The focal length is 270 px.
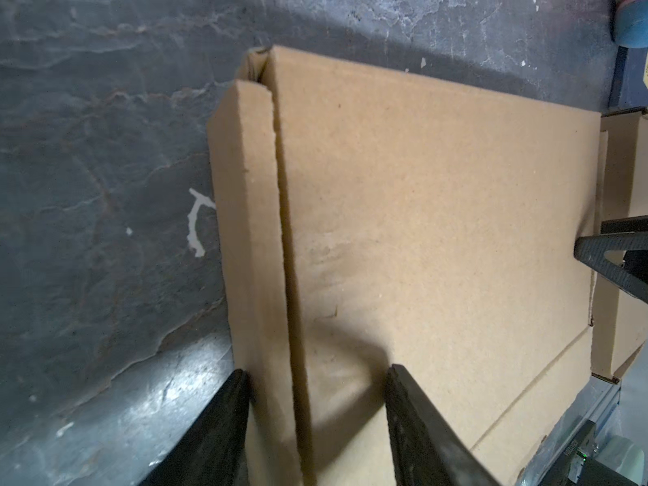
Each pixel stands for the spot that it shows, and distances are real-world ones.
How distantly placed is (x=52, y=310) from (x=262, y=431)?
3.01 inches

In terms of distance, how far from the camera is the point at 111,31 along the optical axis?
0.278 ft

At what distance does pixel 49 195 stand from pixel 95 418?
0.073m

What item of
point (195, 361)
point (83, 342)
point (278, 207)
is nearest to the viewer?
point (278, 207)

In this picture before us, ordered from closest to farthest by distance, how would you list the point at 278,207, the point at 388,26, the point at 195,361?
the point at 278,207 < the point at 195,361 < the point at 388,26

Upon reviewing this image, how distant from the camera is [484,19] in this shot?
19.6cm

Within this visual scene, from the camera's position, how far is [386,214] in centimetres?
9.2

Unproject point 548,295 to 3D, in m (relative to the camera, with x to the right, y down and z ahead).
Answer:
(0.146, 0.031, 0.182)

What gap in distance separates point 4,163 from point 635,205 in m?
0.485

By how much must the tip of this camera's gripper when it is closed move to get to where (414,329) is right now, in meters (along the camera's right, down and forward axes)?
(0.037, -0.016, 0.009)

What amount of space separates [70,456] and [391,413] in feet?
0.359

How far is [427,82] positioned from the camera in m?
0.098

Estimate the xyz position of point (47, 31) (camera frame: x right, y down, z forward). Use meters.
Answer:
(-0.083, -0.059, 0.077)

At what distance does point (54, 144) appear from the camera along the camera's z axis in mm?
81

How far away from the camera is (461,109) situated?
0.361 feet

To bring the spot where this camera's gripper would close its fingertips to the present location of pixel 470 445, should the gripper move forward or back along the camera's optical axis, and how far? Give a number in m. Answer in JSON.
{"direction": "forward", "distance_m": 0.046}

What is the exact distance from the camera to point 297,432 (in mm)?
82

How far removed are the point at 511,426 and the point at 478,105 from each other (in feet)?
0.566

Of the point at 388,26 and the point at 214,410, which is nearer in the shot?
the point at 214,410

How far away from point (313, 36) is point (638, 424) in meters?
0.930

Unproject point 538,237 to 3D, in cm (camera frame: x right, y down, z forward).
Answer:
(12.7, -0.3, 16.4)

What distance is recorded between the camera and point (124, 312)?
0.097m

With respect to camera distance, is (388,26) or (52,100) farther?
(388,26)

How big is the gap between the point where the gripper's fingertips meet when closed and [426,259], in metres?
0.060

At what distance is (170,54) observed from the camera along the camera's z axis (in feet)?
0.310

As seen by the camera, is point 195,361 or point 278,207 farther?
point 195,361

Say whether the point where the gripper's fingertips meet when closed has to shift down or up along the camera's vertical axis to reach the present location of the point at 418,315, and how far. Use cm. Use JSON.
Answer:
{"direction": "up", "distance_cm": 2.1}
